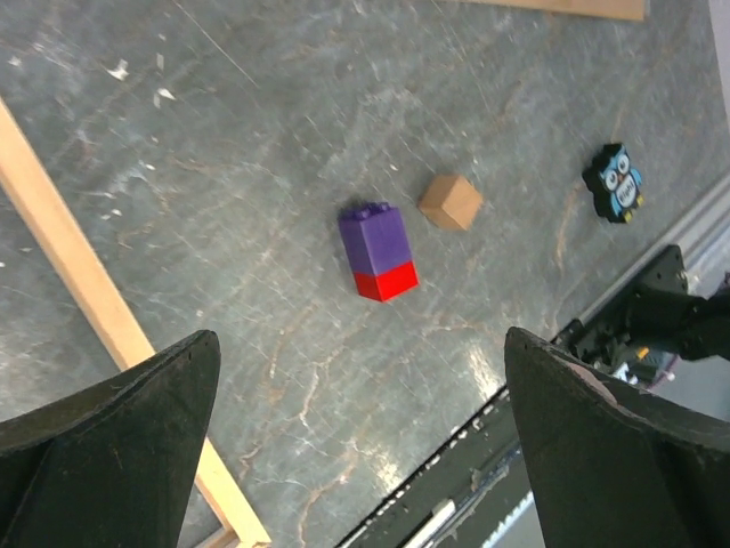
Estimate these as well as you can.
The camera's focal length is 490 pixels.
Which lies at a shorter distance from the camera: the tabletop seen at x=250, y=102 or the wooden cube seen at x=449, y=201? the tabletop
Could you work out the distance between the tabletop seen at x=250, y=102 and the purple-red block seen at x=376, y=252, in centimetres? around 12.2 centimetres
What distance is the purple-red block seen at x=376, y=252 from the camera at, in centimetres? around 32.6 centimetres
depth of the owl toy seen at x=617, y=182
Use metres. around 0.469 metres
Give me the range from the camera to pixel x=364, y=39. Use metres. around 0.336 metres
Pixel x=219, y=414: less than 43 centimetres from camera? yep
